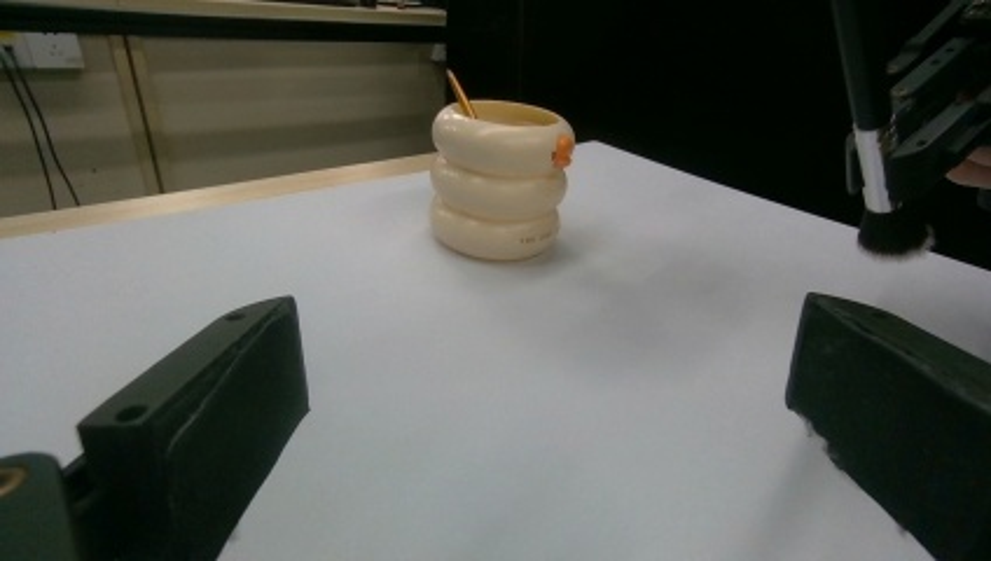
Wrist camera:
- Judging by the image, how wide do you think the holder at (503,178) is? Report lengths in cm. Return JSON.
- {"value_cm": 9.7}
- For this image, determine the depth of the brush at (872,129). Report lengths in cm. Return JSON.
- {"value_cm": 18.8}
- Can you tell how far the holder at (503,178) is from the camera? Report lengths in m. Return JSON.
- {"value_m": 0.343}
